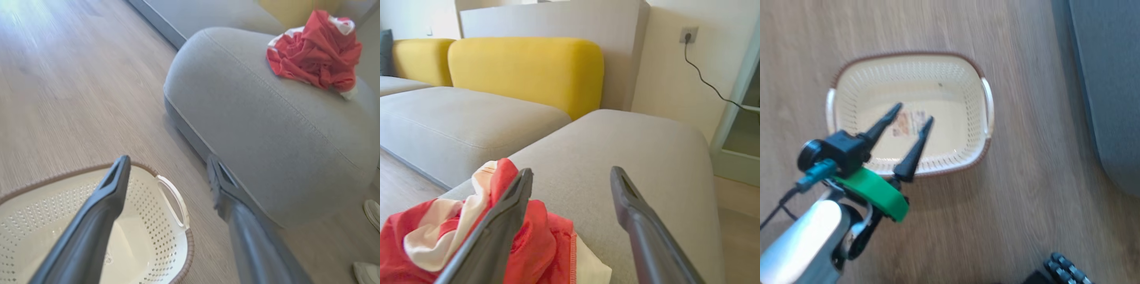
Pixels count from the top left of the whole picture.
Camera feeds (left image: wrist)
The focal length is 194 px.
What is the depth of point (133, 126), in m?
0.65
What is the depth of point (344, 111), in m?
0.43
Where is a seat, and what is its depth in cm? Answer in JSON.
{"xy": [280, 130], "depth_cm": 41.7}
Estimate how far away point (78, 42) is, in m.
0.82
